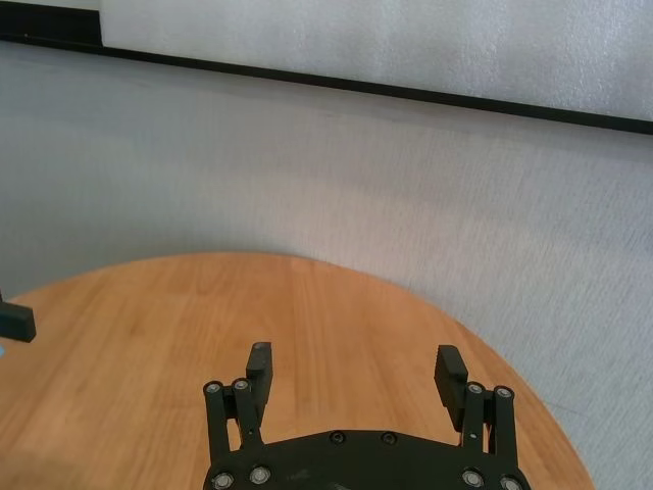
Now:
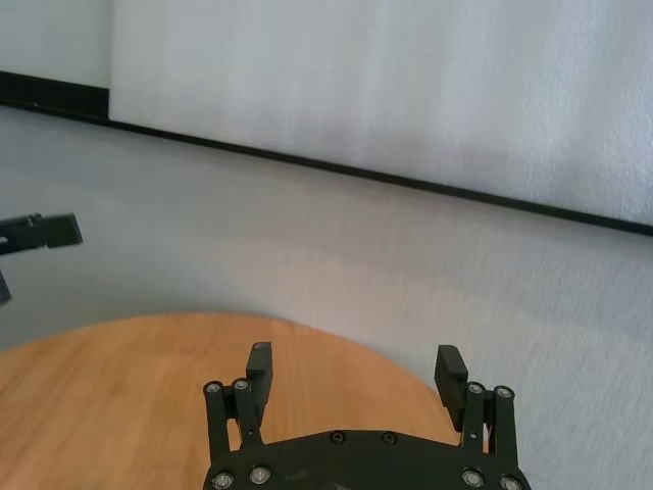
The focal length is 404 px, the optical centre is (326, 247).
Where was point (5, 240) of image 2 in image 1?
moved
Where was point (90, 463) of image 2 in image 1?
[110, 402]
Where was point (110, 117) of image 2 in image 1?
[104, 44]
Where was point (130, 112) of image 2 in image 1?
[123, 36]
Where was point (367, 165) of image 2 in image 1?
[389, 80]
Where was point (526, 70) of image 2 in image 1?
out of view
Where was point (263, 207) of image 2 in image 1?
[276, 137]
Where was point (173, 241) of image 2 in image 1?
[184, 179]
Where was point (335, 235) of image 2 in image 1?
[354, 163]
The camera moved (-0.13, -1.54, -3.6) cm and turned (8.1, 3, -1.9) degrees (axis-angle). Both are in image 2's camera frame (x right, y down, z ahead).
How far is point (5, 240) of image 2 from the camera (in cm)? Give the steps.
Match in image 1: it moved, so can't triangulate
Estimated depth ≈ 22.0 cm
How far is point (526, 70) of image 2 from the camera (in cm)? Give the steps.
Match in image 1: out of view, so can't triangulate
Estimated depth ≈ 40.8 cm
